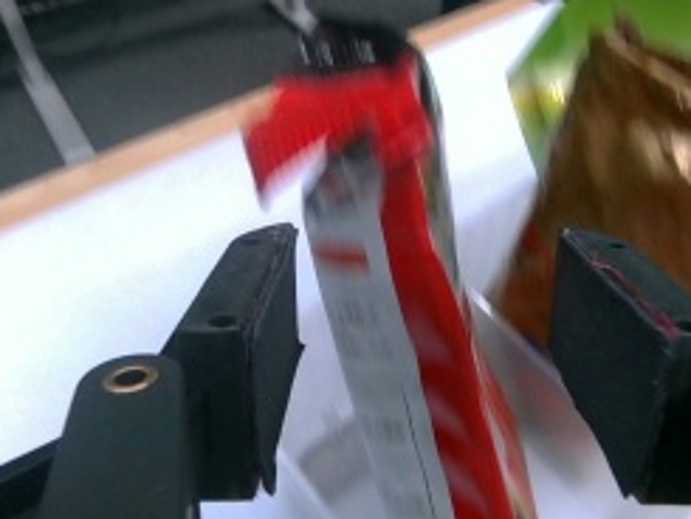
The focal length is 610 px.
distance from camera to the spot at pixel (35,229) (centimeters)? Tell me briefly. -> Estimated at 38.8 cm.
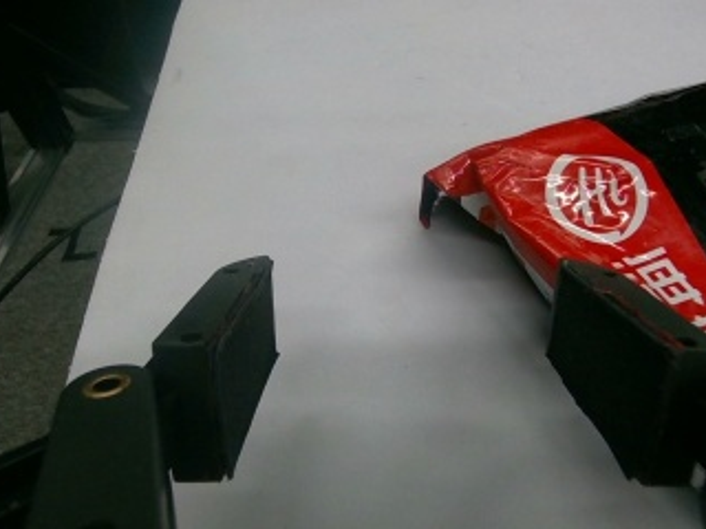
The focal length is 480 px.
distance from camera to the spot at pixel (605,254) (centimeters)? Tell me briefly. -> Estimated at 12.0 cm.
